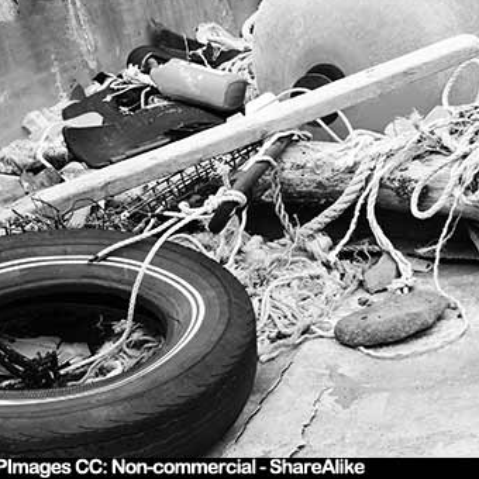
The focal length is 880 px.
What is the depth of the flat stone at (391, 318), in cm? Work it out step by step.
Opposite edges: (336, 340), (447, 298)
Physical size ≈ 34.0 cm
Size in pixels = √((447 − 336)² + (340 − 298)²) = 119 px
Depth = focal length × physical size ÷ size in pixels = 880 × 34.0 ÷ 119 = 251.4 cm
